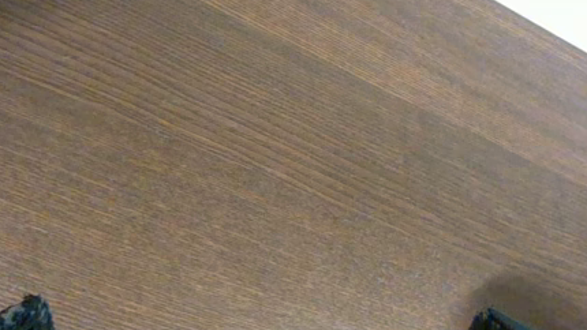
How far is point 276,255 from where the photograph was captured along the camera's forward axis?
0.938 feet

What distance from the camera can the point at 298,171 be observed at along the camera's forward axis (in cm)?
30.8

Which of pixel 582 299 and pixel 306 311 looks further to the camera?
pixel 582 299

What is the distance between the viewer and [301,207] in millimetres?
301

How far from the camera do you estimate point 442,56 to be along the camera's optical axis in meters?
0.39

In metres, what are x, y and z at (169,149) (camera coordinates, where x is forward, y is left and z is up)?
(0.279, 0.079, 0.010)

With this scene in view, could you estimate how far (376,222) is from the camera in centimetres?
31.9

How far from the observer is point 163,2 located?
0.31 metres

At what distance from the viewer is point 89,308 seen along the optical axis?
0.782 ft

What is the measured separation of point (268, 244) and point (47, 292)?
0.13 m

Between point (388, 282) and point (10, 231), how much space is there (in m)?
0.24

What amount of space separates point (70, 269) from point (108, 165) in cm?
6.4

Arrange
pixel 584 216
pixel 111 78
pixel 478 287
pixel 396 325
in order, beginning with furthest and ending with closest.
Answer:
pixel 584 216 → pixel 478 287 → pixel 396 325 → pixel 111 78

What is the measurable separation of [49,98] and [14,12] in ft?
0.20

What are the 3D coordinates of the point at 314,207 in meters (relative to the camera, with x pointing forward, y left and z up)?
(0.305, -0.014, -0.030)

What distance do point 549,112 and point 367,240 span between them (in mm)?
231

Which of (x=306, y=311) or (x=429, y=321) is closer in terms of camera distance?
(x=306, y=311)

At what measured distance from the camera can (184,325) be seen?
0.834 ft

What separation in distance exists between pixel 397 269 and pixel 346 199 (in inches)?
2.41

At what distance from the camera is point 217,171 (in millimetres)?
287

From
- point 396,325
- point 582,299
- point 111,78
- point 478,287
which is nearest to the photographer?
point 111,78

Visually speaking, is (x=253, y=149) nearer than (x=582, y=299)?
Yes

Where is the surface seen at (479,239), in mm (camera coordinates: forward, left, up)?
(349, -143, -58)
